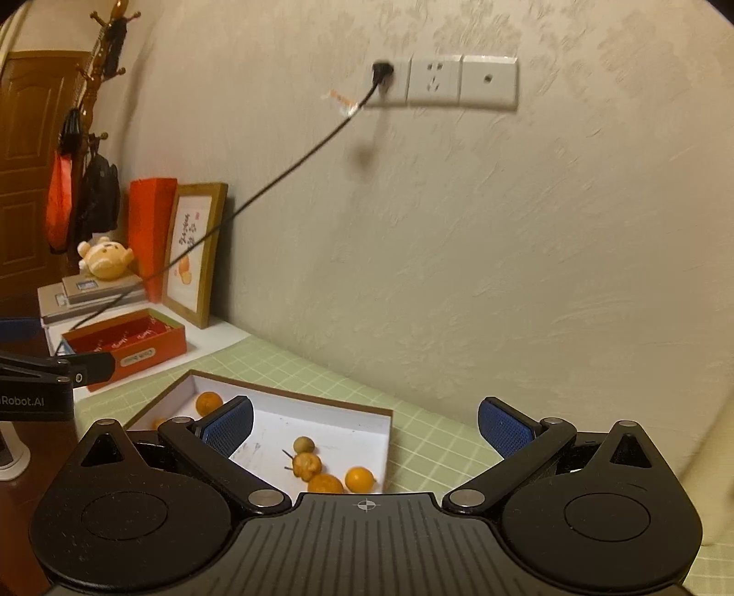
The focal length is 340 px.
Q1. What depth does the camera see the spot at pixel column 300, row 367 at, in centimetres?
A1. approximately 63.6 centimetres

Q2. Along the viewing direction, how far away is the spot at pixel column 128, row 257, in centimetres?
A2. approximately 85.5 centimetres

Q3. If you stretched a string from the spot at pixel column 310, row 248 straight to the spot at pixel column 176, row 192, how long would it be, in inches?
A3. approximately 20.3 inches

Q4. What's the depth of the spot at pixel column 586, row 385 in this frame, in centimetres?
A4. approximately 42.7 centimetres

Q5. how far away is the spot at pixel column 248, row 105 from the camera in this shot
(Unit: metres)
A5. approximately 0.657 metres

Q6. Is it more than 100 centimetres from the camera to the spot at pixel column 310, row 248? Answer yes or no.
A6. no

